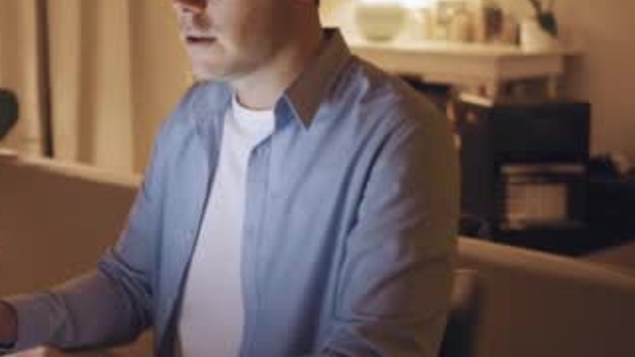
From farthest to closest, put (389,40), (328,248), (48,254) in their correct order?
(389,40), (48,254), (328,248)

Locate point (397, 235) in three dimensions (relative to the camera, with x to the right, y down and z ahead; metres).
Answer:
(0.08, 0.06, 1.25)

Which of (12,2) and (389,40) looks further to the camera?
(389,40)

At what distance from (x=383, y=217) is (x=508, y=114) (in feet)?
10.1

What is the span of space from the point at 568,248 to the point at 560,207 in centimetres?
15

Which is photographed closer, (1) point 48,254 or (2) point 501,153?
(1) point 48,254

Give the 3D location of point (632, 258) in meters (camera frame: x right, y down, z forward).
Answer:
(0.75, 0.19, 2.95)

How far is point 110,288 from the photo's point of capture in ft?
5.04

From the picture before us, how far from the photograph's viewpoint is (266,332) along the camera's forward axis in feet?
4.60

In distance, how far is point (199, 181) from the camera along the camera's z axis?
151 centimetres

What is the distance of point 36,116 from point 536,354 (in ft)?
9.65

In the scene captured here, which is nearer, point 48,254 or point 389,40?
point 48,254

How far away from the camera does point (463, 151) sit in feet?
14.8

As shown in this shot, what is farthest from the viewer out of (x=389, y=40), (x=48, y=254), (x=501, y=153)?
(x=389, y=40)

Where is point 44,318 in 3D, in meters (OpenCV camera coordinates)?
(-0.32, 0.17, 1.41)

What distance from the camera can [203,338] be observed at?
1.48 meters

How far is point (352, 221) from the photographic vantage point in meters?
1.34

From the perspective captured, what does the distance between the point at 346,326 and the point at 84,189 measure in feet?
4.56

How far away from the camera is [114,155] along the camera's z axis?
4.69m

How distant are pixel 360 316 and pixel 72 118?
11.3ft

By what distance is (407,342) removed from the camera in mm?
1217

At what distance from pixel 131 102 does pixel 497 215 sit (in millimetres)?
1508

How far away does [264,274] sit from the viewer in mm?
1408
